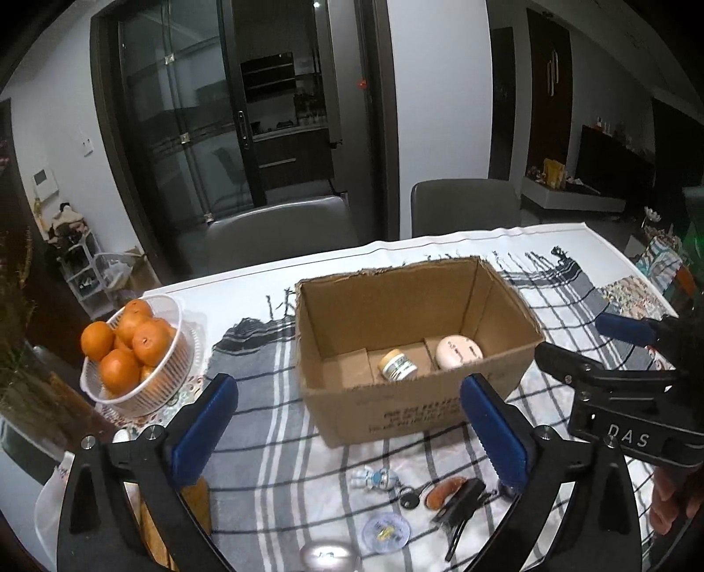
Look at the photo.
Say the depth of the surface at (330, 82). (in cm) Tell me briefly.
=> It's about 112.4 centimetres away.
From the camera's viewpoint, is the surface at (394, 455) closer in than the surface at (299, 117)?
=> Yes
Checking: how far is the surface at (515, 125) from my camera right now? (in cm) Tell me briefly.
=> I'd estimate 200.6 centimetres.
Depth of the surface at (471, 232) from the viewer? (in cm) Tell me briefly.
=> Maybe 64.2 centimetres.
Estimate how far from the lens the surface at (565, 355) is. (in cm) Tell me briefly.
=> The camera is 10.7 centimetres from the surface at (565, 355).
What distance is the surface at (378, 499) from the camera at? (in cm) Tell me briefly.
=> It's roughly 24.5 centimetres from the lens.
